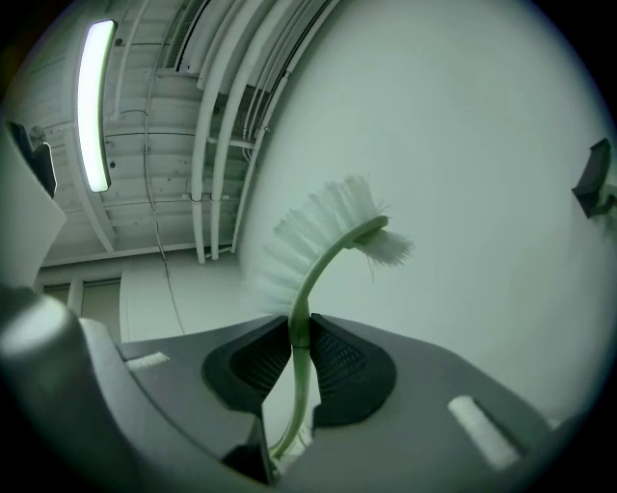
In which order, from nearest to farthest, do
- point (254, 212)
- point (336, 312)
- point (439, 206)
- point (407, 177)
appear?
point (439, 206)
point (407, 177)
point (336, 312)
point (254, 212)

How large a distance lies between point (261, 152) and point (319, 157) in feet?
2.36

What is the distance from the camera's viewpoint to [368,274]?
0.52 meters

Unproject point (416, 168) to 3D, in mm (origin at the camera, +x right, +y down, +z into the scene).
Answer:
(333, -230, 356)

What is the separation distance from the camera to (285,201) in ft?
2.89

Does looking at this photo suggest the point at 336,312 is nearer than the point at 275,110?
Yes

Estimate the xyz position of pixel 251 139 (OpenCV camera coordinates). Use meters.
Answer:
(-0.450, -0.830, 0.962)

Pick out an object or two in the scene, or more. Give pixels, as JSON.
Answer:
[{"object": "green stem", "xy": [297, 323]}, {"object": "bristles", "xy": [318, 236]}]

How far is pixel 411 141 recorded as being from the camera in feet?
1.14

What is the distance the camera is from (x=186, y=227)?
1.50 meters

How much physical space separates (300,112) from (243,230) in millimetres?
1239

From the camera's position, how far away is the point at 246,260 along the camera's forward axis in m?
1.55

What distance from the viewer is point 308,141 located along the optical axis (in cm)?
68.1

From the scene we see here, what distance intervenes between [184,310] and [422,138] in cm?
211.8

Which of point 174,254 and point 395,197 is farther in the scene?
point 174,254

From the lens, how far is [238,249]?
5.695ft

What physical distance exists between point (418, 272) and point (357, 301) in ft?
0.90

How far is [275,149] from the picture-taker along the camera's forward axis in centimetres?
92.7
